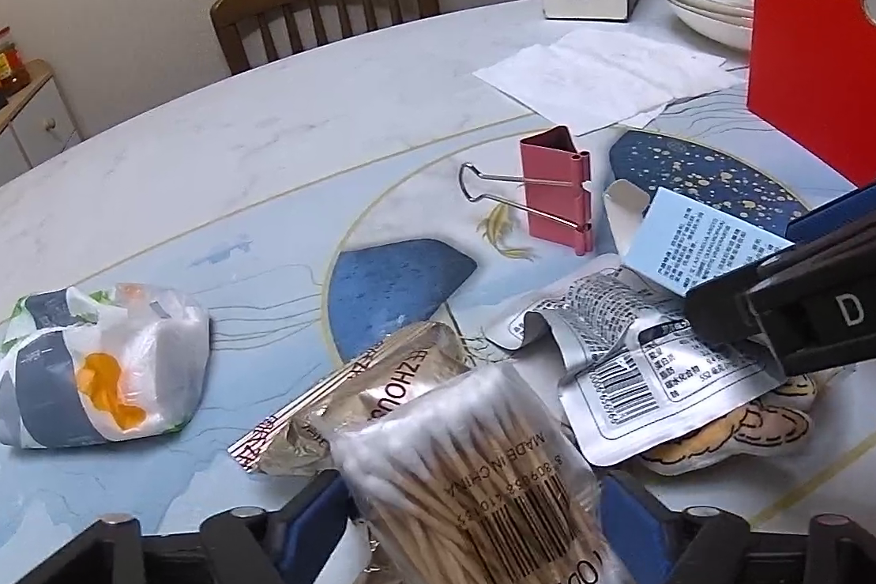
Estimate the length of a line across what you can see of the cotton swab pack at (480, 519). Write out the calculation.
Actual span ≈ 5.2 cm
Opposite edges: (399, 570), (581, 457)
Span in pixels = √((581 − 399)² + (570 − 457)²) = 214 px
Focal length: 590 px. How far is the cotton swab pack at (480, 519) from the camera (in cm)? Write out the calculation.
Distance from the camera = focal length × actual span / span in pixels = 590 × 5.2 / 214 = 14.3 cm
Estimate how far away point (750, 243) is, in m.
0.17
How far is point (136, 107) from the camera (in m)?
1.03
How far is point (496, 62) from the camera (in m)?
0.45
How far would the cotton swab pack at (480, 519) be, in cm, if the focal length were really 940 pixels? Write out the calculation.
Distance from the camera = focal length × actual span / span in pixels = 940 × 5.2 / 214 = 22.8 cm
